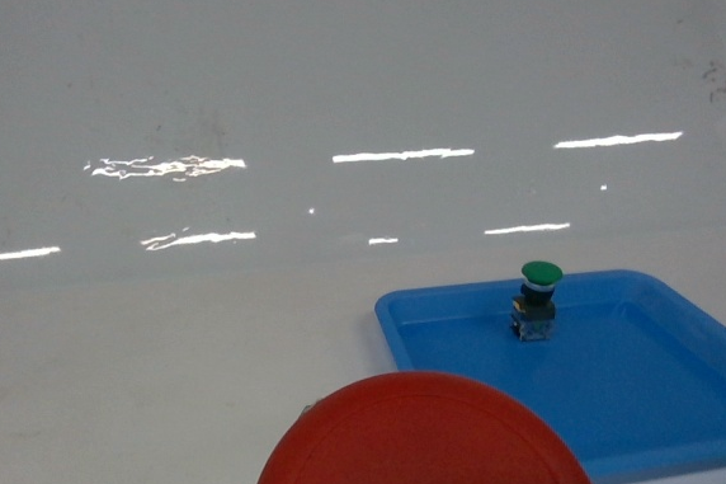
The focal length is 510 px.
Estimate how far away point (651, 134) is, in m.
0.743
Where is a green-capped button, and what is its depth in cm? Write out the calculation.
Pixel: (543, 273)
Opposite edges: (523, 273), (562, 273)
Size in the image = 562 - 523 = 39 px
Actual size ≈ 3.9 cm
Distance from the camera = focal length * actual size / size in the image = 510 * 3.9 / 39 = 51.0 cm
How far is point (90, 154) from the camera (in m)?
0.629
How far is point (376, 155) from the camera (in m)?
0.683
